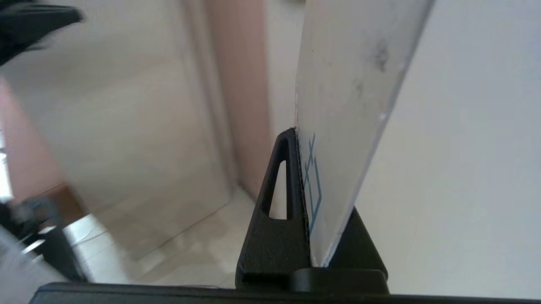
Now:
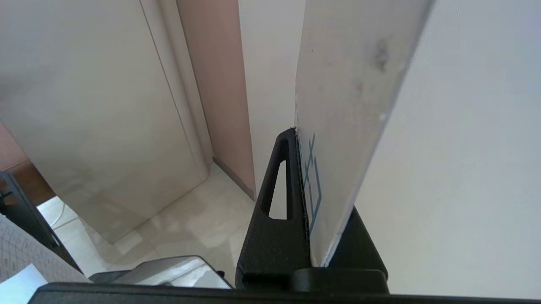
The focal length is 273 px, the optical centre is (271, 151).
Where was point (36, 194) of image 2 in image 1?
[70, 213]
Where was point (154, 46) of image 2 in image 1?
[187, 77]
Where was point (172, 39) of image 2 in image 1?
[204, 68]
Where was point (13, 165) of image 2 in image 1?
[54, 186]
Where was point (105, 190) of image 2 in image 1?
[134, 210]
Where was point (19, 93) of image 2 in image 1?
[63, 122]
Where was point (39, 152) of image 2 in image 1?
[76, 175]
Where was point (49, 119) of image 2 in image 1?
[87, 145]
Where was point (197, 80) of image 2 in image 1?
[225, 105]
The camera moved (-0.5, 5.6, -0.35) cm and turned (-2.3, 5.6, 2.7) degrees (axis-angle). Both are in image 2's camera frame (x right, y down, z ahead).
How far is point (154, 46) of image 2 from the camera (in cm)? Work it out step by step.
In image 1: (187, 77)
Lens distortion: small
Without the rotation = (187, 77) rotated by (2.3, -5.6, -2.7) degrees = (152, 67)
Parallax in y = 67 - 46 = 21 px
Pixels from centre = 67 - 151 = -84 px
Depth = (focal length * move down - pixels from centre * move ahead) / parallax = (273 * 5.6 - (-84) * (-0.35)) / 21 = (1528.8 - 29.4) / 21 = 1499.4 / 21 = 71.4 cm
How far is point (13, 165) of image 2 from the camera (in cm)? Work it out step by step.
In image 1: (54, 186)
Lens distortion: small
Without the rotation = (54, 186) rotated by (2.3, -5.6, -2.7) degrees = (10, 189)
Parallax in y = 189 - 165 = 24 px
Pixels from centre = 189 - 151 = 38 px
Depth = (focal length * move down - pixels from centre * move ahead) / parallax = (273 * 5.6 - 38 * (-0.35)) / 24 = (1528.8 - (-13.3)) / 24 = 1542.1 / 24 = 64.3 cm
